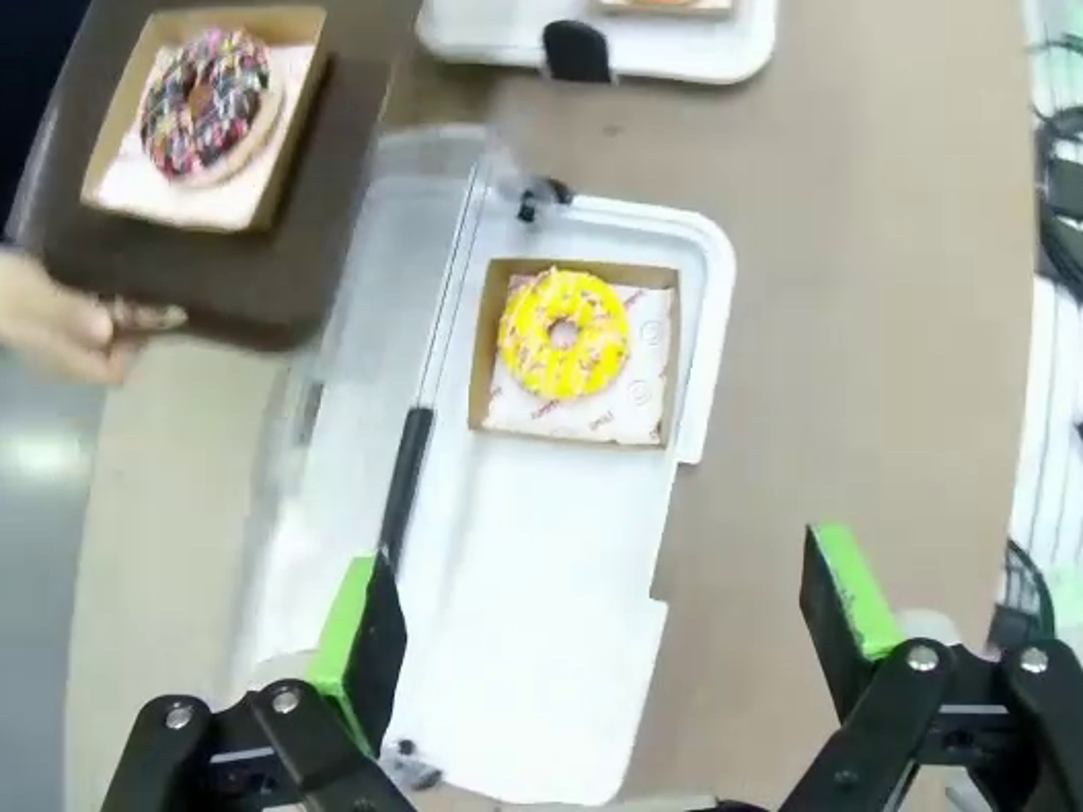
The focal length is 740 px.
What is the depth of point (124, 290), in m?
0.382
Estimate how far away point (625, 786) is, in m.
0.485
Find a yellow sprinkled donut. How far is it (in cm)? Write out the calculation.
Location: (576, 299)
Opposite edges: (500, 333), (627, 333)
Span in the image = 627 − 500 = 127 px
Real span ≈ 9.1 cm
Distance from the camera = focal length × real span ÷ span in the image = 740 × 9.1 ÷ 127 = 53.0 cm
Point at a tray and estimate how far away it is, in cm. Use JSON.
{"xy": [535, 621], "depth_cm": 51.3}
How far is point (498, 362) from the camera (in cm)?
55.0
